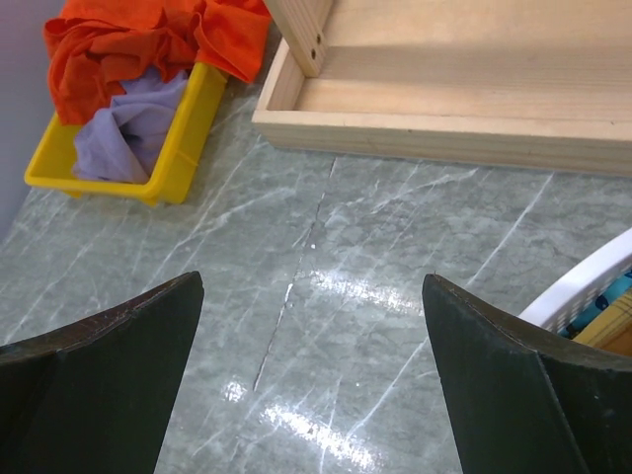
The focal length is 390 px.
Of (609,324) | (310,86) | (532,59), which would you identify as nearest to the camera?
(609,324)

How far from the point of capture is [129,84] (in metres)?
0.498

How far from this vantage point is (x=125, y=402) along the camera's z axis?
3.72 inches

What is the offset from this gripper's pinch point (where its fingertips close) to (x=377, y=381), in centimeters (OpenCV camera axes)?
(5.1, 10.4, 17.5)

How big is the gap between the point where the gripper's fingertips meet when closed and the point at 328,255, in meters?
0.232

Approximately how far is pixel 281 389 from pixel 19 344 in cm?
29.6

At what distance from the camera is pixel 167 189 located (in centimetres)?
44.0

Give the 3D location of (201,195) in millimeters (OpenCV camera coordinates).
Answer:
(-148, -49, 471)

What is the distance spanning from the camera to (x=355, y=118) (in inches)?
14.26

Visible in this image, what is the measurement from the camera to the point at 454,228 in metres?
0.345

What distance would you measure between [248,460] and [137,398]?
0.946 ft

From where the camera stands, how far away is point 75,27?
51.1 centimetres

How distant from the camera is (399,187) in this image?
1.240ft

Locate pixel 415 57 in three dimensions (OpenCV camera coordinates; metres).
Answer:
(0.099, -0.192, 0.419)

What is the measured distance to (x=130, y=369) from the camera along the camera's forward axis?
0.316 feet

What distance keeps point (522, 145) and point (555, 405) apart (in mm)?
295

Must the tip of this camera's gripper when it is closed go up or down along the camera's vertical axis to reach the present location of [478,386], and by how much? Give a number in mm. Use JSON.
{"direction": "down", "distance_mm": 19}

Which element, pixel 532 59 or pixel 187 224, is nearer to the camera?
pixel 532 59

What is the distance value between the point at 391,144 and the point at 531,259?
0.159 m

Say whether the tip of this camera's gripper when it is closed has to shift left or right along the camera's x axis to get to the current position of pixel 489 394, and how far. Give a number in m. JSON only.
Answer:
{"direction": "right", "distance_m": 0.044}

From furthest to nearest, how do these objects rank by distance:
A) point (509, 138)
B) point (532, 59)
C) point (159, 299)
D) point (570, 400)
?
1. point (532, 59)
2. point (509, 138)
3. point (159, 299)
4. point (570, 400)

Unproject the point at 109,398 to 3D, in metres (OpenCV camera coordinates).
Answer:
(-0.049, 0.037, 0.087)

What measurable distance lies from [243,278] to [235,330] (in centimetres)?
5.3

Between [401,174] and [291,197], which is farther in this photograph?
[291,197]

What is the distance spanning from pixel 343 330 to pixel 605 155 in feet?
0.828

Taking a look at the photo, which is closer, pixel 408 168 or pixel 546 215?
pixel 546 215

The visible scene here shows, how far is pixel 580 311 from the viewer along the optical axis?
25.5cm
